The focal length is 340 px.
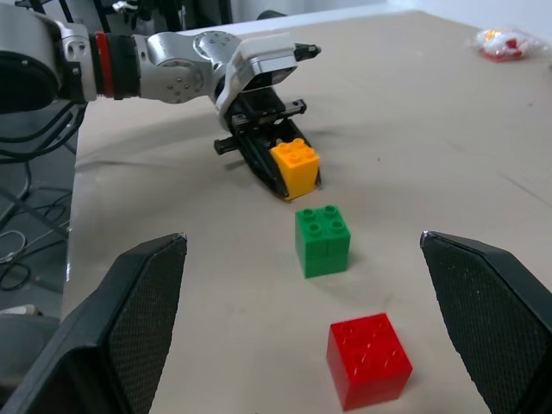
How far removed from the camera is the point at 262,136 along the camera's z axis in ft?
1.061

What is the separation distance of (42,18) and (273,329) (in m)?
0.296

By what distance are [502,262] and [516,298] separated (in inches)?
0.44

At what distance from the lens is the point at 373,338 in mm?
165

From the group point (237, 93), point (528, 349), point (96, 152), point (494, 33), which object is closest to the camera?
point (528, 349)

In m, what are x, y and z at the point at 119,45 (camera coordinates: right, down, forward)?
(-0.132, -0.141, 0.294)

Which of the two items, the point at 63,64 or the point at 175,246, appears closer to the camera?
the point at 175,246

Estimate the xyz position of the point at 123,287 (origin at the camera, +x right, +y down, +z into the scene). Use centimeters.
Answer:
(-2.8, 1.5, 6.5)

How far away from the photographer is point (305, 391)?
184mm

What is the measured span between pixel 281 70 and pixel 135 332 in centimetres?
24.5

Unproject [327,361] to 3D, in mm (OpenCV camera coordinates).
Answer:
(32, 89, 194)

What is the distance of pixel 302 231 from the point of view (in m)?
0.224

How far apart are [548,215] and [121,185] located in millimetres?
386

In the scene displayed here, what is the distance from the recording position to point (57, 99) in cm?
28.8

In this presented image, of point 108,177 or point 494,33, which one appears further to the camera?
point 494,33

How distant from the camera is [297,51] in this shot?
0.949 ft

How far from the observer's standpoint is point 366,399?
17.0 centimetres

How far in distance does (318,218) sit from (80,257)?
19.3cm

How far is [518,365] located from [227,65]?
0.287 m

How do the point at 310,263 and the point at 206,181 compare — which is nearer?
the point at 310,263

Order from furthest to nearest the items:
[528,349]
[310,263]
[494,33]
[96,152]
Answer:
[494,33], [96,152], [310,263], [528,349]

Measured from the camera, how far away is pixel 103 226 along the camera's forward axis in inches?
11.67

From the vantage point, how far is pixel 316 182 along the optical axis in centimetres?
31.3
